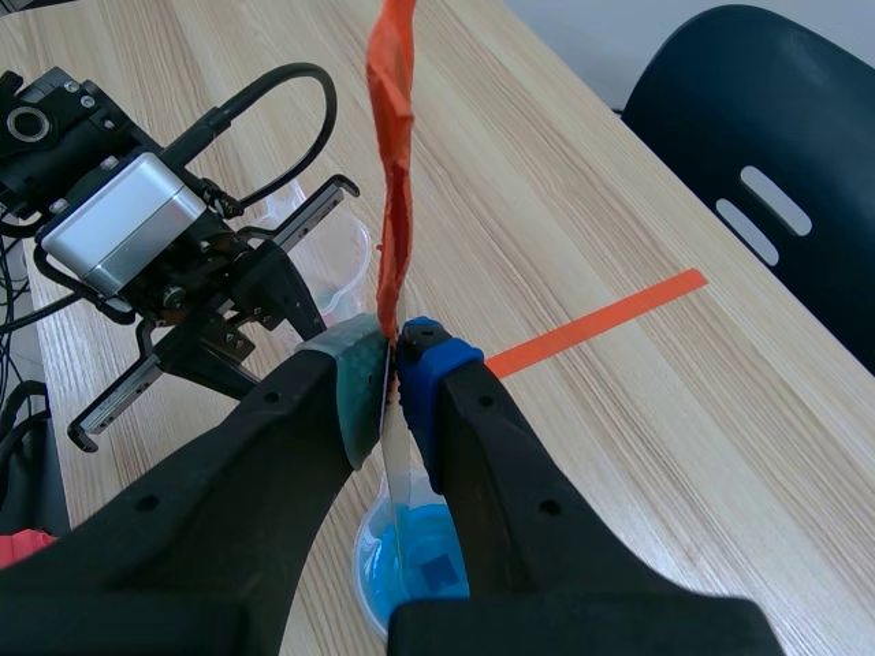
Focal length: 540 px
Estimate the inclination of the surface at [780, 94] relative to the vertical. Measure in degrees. 45
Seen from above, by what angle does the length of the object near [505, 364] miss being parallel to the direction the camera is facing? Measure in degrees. 61
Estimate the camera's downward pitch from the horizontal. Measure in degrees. 60
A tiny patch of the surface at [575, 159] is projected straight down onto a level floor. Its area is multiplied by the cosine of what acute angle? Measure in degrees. 0
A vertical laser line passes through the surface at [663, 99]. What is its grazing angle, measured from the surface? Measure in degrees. 14
